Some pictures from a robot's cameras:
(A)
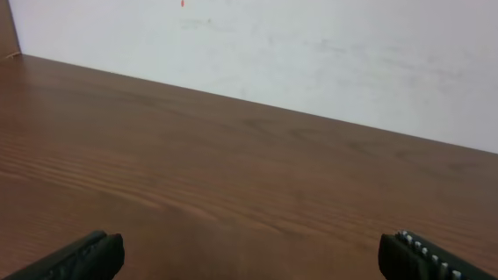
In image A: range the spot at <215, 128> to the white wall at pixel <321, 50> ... 10.5 inches
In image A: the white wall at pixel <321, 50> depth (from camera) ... 22.5 inches
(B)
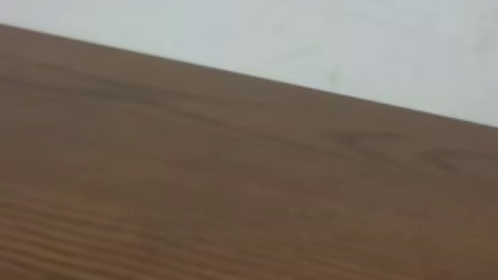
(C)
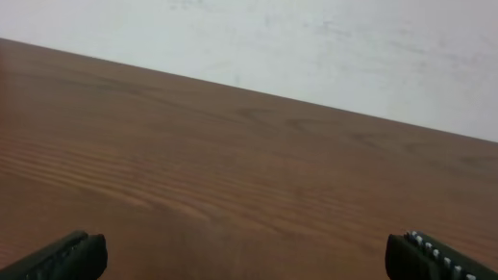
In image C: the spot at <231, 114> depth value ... 21.5 inches
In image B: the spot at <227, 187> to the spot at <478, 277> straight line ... 8.1 inches
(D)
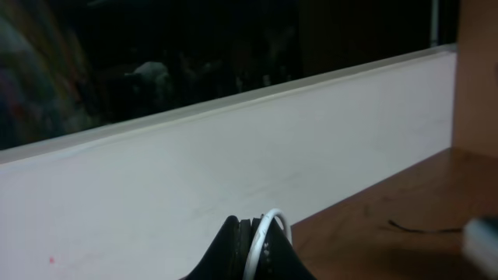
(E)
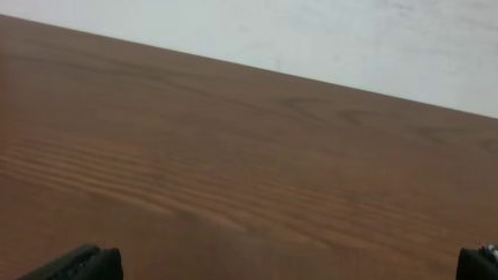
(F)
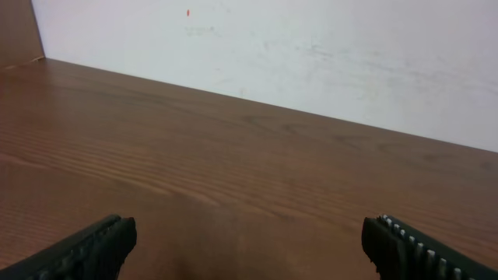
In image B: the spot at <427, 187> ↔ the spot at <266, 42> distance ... 10.2 inches
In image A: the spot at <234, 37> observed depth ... 23.0 inches
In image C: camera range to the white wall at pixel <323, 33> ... 22.4 inches
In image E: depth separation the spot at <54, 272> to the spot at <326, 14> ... 19.3 inches
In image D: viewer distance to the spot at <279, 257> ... 2.5 inches
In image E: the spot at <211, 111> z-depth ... 20.0 inches
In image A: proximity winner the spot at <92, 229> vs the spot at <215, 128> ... the spot at <92, 229>
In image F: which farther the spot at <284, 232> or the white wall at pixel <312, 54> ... the white wall at pixel <312, 54>
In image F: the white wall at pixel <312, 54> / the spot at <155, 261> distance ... 19.9 inches
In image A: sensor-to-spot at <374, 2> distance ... 20.4 inches
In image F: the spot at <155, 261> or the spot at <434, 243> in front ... the spot at <434, 243>
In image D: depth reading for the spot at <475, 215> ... 24.6 inches
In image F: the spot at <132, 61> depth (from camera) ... 24.8 inches
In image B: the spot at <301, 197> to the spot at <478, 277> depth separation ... 3.0 inches
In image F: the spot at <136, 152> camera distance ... 15.7 inches
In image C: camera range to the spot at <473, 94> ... 23.4 inches
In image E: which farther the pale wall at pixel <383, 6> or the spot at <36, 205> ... the pale wall at pixel <383, 6>
